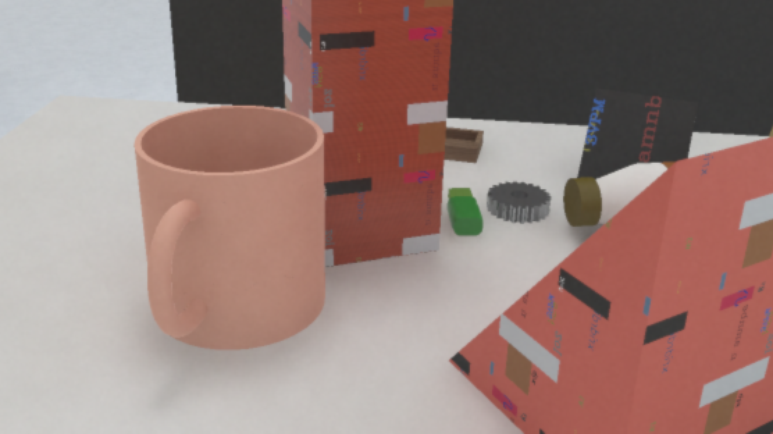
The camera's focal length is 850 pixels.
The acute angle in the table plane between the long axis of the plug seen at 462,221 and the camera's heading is 4°.
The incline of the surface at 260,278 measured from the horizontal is 90°.
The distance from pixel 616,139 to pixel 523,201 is 9.4 centimeters.
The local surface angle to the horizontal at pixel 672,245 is 90°.
